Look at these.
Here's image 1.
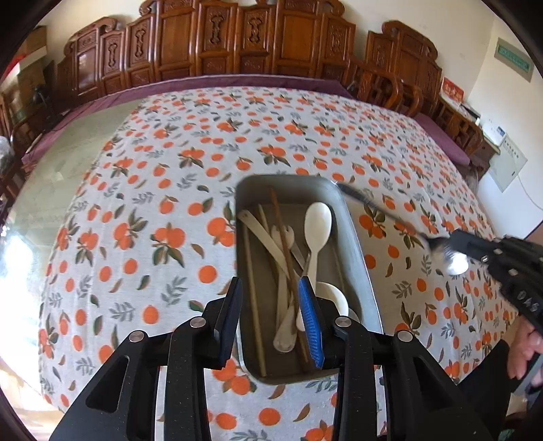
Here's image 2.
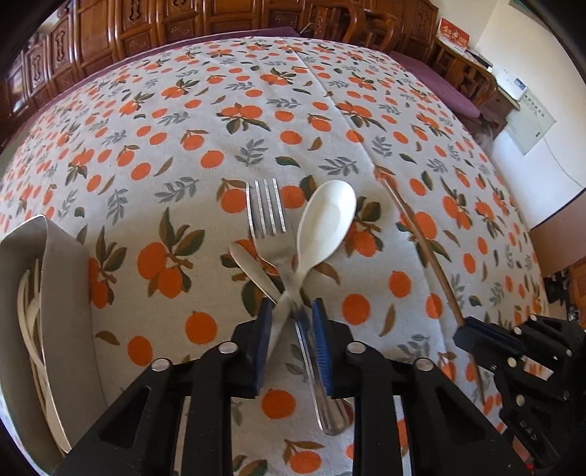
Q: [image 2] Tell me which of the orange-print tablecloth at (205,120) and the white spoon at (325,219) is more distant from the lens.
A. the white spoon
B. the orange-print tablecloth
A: B. the orange-print tablecloth
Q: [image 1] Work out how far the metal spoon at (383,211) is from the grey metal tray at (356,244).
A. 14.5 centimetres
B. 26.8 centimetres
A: A. 14.5 centimetres
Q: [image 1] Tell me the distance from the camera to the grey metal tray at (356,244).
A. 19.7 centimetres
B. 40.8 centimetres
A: A. 19.7 centimetres
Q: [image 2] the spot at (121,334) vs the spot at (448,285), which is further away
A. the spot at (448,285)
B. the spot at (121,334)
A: A. the spot at (448,285)
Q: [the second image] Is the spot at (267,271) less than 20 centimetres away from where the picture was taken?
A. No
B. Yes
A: B. Yes
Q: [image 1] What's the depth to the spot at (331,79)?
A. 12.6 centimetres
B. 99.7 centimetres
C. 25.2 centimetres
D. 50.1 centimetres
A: B. 99.7 centimetres
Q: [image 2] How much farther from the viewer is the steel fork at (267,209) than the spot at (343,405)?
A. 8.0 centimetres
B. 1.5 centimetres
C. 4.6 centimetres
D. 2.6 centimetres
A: C. 4.6 centimetres
